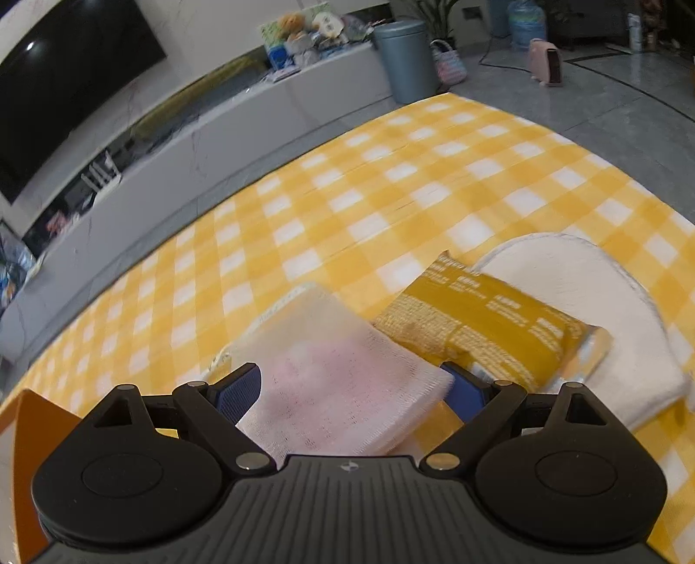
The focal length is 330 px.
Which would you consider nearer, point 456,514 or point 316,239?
point 456,514

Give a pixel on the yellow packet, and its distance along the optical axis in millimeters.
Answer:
(482, 330), 139 millimeters

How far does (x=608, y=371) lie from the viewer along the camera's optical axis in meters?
0.123

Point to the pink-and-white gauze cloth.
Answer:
(348, 391)

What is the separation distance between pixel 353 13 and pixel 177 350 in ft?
6.037

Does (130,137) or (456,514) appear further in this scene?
(130,137)

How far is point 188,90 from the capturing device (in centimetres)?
125.7

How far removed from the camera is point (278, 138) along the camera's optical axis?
4.599 ft

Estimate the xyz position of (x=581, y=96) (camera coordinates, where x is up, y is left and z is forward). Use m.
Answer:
(0.917, -1.107, 1.031)

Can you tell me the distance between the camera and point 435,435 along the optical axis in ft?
0.515

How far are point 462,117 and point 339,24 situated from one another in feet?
4.766

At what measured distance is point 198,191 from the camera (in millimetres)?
1406

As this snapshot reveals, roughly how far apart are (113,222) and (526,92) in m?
2.105

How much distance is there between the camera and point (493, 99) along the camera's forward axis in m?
1.171

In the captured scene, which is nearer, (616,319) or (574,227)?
(616,319)

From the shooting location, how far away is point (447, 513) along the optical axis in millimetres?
47

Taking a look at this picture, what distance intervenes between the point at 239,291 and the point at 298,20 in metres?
1.592

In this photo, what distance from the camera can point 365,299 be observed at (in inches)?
8.81

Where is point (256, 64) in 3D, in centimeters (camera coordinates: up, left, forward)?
(114.2, 46.8, 131.2)
